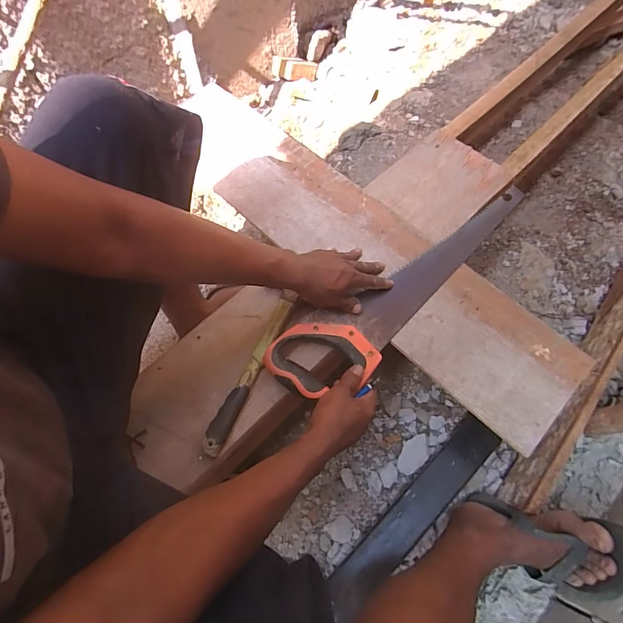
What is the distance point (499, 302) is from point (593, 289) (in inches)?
12.15

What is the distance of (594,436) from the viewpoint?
0.637 m

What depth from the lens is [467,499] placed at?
61.8 cm

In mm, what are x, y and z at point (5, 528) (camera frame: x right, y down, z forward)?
(-160, 114, 201)

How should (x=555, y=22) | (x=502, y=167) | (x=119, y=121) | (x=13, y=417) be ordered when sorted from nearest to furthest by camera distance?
(x=13, y=417)
(x=119, y=121)
(x=502, y=167)
(x=555, y=22)

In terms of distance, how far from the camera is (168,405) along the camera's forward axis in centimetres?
54.7

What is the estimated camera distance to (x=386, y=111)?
3.039 ft

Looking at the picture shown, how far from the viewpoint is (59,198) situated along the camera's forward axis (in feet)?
0.897

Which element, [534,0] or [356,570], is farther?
[534,0]

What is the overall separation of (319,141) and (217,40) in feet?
1.006

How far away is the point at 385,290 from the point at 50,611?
19.59 inches

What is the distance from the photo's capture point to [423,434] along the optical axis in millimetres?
639

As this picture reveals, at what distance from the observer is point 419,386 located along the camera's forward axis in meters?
0.695

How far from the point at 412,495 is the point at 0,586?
526 millimetres

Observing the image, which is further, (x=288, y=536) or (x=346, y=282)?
(x=288, y=536)

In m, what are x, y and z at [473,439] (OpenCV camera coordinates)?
(0.272, 0.215, 0.644)

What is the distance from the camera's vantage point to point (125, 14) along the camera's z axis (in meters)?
0.751

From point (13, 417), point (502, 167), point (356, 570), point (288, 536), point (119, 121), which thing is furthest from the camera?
point (502, 167)

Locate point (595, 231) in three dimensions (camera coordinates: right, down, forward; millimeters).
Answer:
(574, -162, 775)

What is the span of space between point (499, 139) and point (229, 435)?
2.791ft

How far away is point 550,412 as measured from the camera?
1.674 feet

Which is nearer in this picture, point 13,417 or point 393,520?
point 13,417

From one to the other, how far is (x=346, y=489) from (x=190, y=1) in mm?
967
